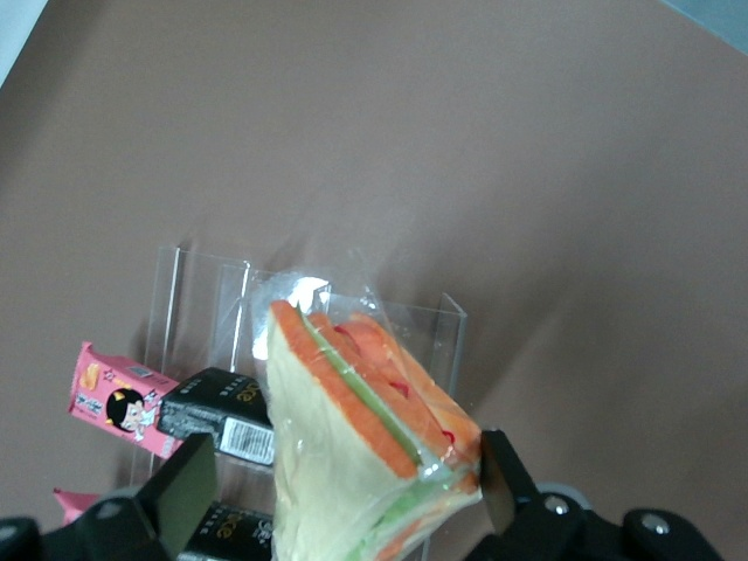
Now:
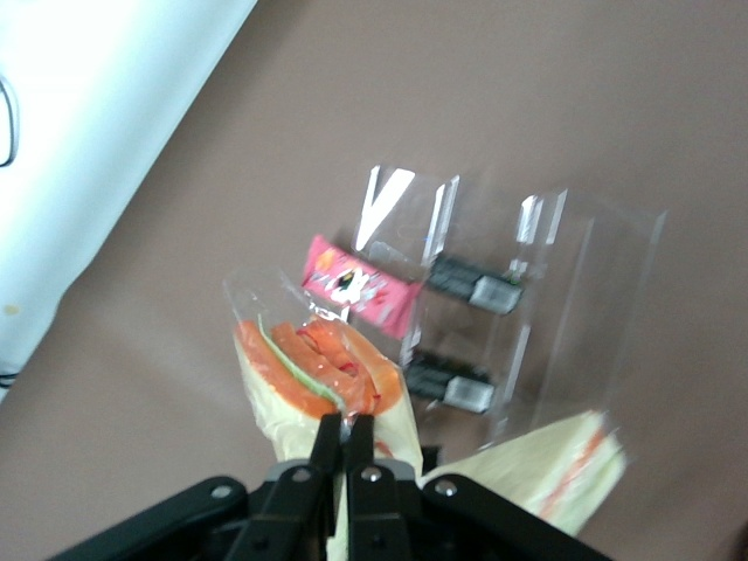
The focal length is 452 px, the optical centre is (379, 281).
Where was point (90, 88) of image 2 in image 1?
out of view
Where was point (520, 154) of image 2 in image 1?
[349, 216]
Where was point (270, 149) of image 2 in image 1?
[51, 228]
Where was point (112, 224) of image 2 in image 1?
out of view
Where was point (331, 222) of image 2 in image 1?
[130, 315]
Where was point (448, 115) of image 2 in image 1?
[257, 173]
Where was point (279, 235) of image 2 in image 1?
[70, 334]
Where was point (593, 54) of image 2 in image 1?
[424, 87]
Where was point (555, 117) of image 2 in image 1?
[387, 167]
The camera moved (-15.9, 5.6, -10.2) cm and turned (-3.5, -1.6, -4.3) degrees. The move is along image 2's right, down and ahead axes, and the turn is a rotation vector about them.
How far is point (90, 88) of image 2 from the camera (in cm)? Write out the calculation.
In image 1: out of view, so can't triangulate
Estimated depth ≈ 53.7 cm
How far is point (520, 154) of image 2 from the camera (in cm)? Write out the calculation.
In image 1: (349, 216)
Lens distortion: small
Corrected for the turn = (349, 216) rotated by (3.5, 1.6, 4.3) degrees = (367, 186)
Parallax in x = 367 - 520 = -153 px
Pixels from centre = 367 - 379 = -12 px
Depth = (focal length · move right - pixels from centre · move ahead) / parallax = (452 · (-15.9) - (-12) · (-10.2)) / (-153) = (-7186.8 - 122.4) / (-153) = -7309.2 / (-153) = 47.8 cm
